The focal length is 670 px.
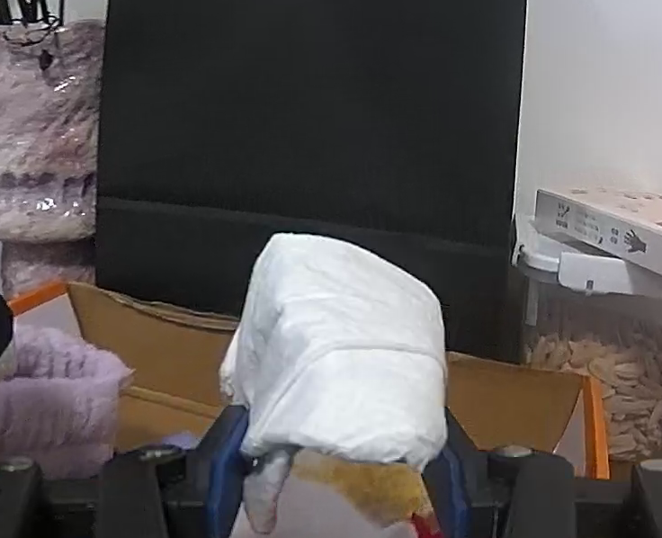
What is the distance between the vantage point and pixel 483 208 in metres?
0.33

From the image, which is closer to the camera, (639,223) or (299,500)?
(299,500)

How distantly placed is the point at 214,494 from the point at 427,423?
36mm

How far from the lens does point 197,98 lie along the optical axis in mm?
371

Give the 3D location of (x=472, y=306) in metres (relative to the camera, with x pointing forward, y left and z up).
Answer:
(0.346, -0.074, -0.020)

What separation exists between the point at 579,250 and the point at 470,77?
0.359ft

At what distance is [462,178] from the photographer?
33.1cm

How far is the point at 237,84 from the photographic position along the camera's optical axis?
1.187 ft

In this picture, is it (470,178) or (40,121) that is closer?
(470,178)

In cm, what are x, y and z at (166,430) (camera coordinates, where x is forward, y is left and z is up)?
(38.1, 9.7, -9.6)

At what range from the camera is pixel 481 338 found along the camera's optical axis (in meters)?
0.35

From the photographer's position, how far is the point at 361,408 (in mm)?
107

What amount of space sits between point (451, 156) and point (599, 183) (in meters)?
0.15

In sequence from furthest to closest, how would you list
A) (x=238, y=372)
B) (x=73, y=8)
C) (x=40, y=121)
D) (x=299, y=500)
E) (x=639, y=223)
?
(x=73, y=8) > (x=40, y=121) > (x=639, y=223) > (x=299, y=500) > (x=238, y=372)

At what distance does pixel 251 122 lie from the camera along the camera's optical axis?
0.36 metres

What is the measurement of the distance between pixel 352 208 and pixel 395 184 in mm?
27

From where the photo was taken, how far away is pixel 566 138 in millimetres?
424
